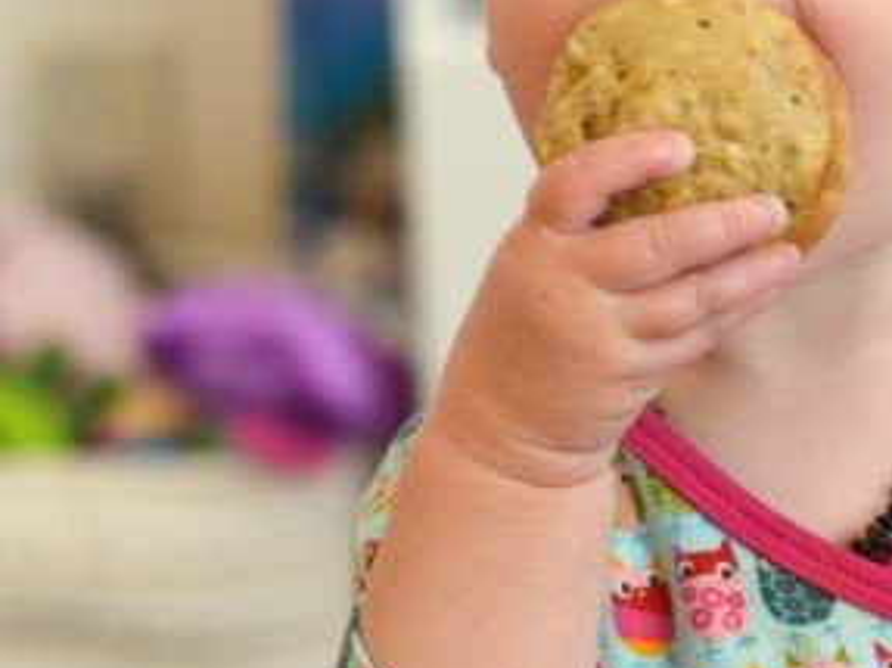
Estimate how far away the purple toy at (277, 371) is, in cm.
200.7
